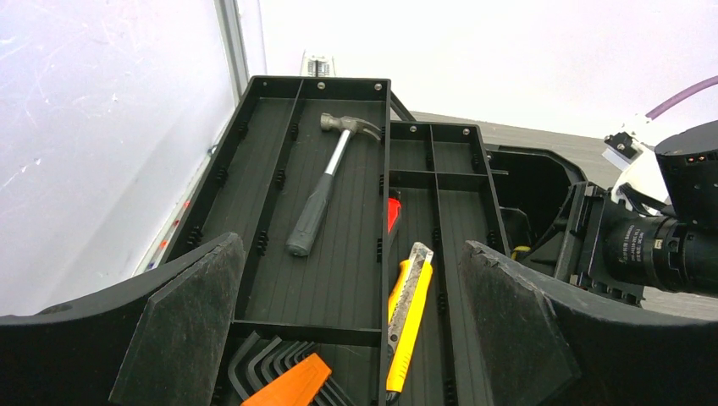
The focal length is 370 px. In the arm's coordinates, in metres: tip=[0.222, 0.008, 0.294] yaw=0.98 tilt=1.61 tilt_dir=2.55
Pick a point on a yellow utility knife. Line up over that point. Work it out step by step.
Yellow utility knife: pixel (407, 298)
Spot straight below the gripper: (342, 345)
Offset right in the image ≈ 0.052 m
Offset up in the image ≈ 0.055 m
Image right, in the arm's axes = (cos(yaw), sin(yaw)) = (cos(0.98), sin(0.98)) = (0.557, 0.830)
Image up, in the arm's axes = (-sin(yaw), cos(yaw)) = (-0.830, 0.557)
Move = offset right × image right + offset up × image up = 0.052 × (0.557, 0.830) + 0.055 × (-0.830, 0.557) = (-0.017, 0.074) m
Target = tip + move = (0.222, 0.008) + (-0.017, 0.074) = (0.205, 0.082) m
Distance to move = √((-0.017)² + 0.074²) = 0.076 m
Lined up already (within 0.02 m)? 0.076 ≥ 0.02, so no
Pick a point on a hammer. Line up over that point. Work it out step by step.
Hammer: pixel (350, 124)
Spot straight below the gripper: (342, 345)
Offset right in the image ≈ 0.002 m
Offset up in the image ≈ 0.213 m
Image right, in the arm's axes = (cos(yaw), sin(yaw)) = (cos(0.98), sin(0.98)) = (0.557, 0.830)
Image up, in the arm's axes = (-sin(yaw), cos(yaw)) = (-0.830, 0.557)
Move = offset right × image right + offset up × image up = 0.002 × (0.557, 0.830) + 0.213 × (-0.830, 0.557) = (-0.176, 0.120) m
Target = tip + move = (0.222, 0.008) + (-0.176, 0.120) = (0.046, 0.128) m
Distance to move = √((-0.176)² + 0.120²) = 0.213 m
Lined up already (within 0.02 m)? 0.213 ≥ 0.02, so no
